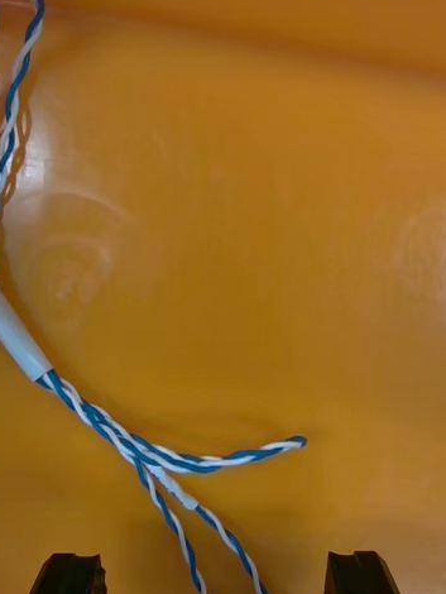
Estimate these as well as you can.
camera to point (365, 349) distance pls
It's about 4.4 in away.
How far is point (137, 346) located from point (365, 349)?
About 2.0 in, straight-line.
How far does point (18, 260) sit from point (100, 528)?
2.6 in or so.
Say the depth of point (364, 479).
Point (364, 479) sits about 4.5 in away.
what is distance between point (354, 336) and point (364, 479)
My estimate is 1.3 in.
What depth does the camera see point (18, 260) at?
4.3 in.
